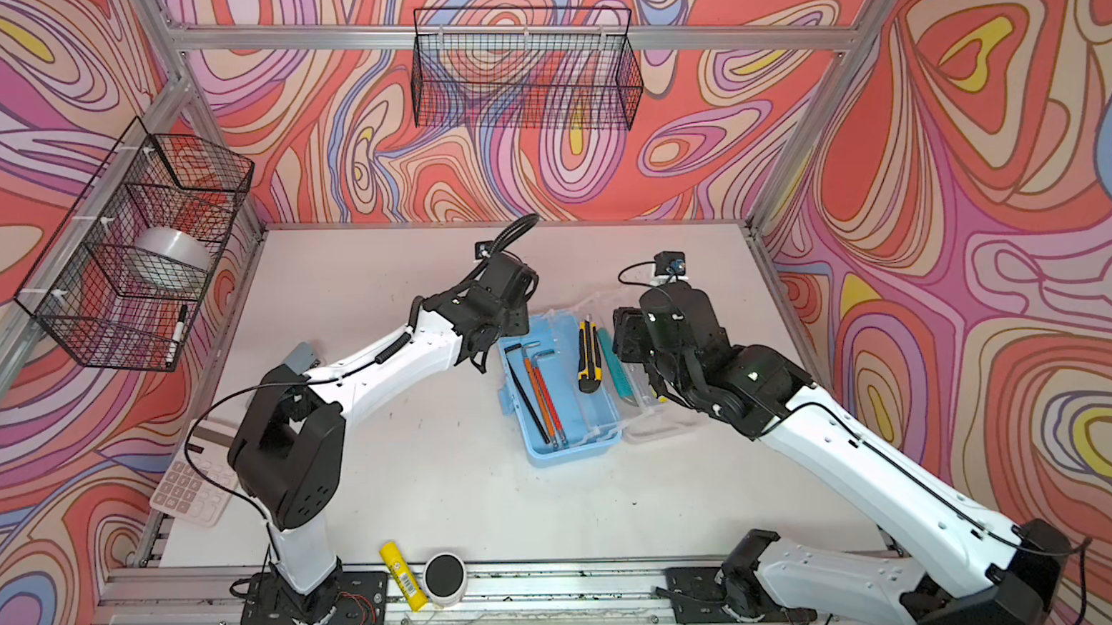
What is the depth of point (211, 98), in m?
1.02
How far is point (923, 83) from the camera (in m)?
0.80
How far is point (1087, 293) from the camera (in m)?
0.58
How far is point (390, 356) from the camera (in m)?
0.54
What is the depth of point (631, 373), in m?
0.85
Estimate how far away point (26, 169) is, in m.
0.64
